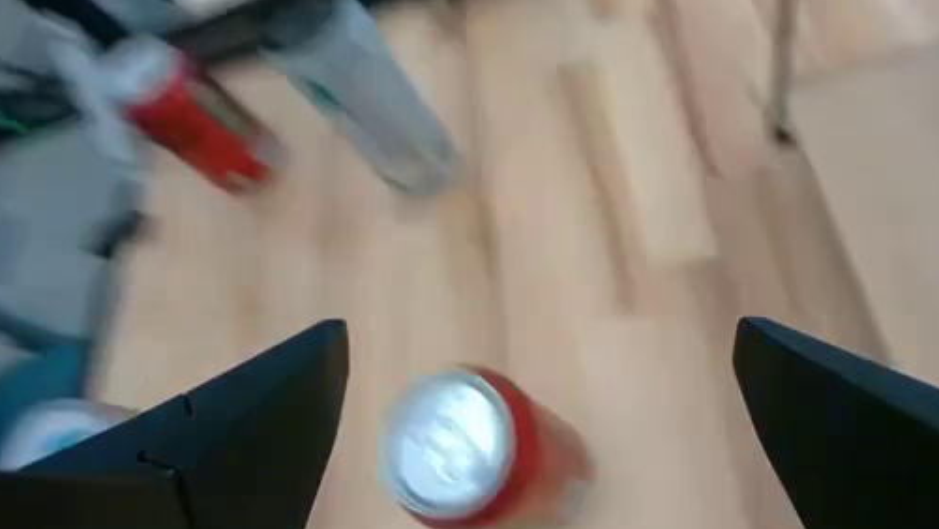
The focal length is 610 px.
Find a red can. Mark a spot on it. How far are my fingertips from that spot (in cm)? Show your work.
Where the fingertips would meet: pixel (550, 340), depth ~ 10.9 cm
Red can: pixel (486, 466), depth ~ 22.4 cm
Ahead = object depth - fingertip depth = 22.4 - 10.9 = 11.5 cm
Right of the fingertips ~ -1.2 cm
Down from the fingertips ~ 6.6 cm
Total distance = sqrt(ahead**2 + right**2 + down**2) = sqrt(11.5**2 + (-1.2)**2 + 6.6**2) = 13.3 cm
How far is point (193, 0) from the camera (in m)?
0.648
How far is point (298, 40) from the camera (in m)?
0.323
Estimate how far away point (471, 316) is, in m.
0.390
